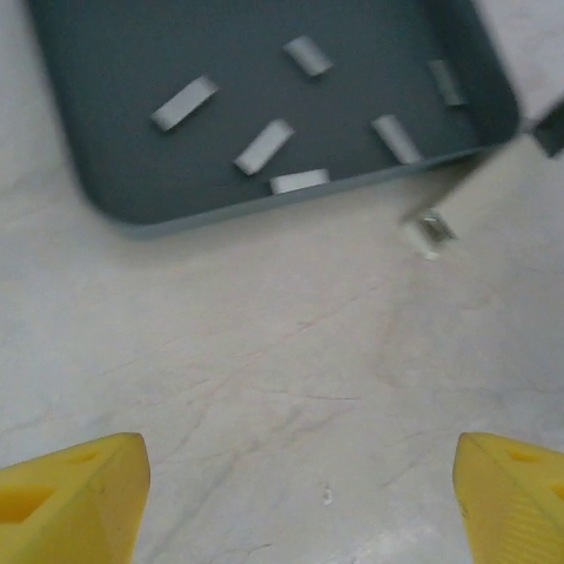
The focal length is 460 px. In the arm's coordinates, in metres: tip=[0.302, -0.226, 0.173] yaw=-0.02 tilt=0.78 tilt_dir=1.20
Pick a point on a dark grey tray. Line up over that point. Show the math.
Dark grey tray: at (120, 55)
Where the gripper would land: (200, 429)
Offset right in the image ≈ -0.057 m
Offset up in the image ≈ 0.203 m
Image right, in the arm's axes = (cos(yaw), sin(yaw)) = (cos(-0.02), sin(-0.02)) = (1.000, -0.020)
Image up, in the arm's axes = (-sin(yaw), cos(yaw)) = (0.020, 1.000)
Move = offset right · image right + offset up · image up = -0.057 · (1.000, -0.020) + 0.203 · (0.020, 1.000) = (-0.053, 0.204) m
Goal = tip + move = (0.302, -0.226) + (-0.053, 0.204) = (0.249, -0.022) m
Length of the move = √((-0.053)² + 0.204²) = 0.211 m
Lined up before the move (within 0.02 m)? 0.211 ≥ 0.02, so no
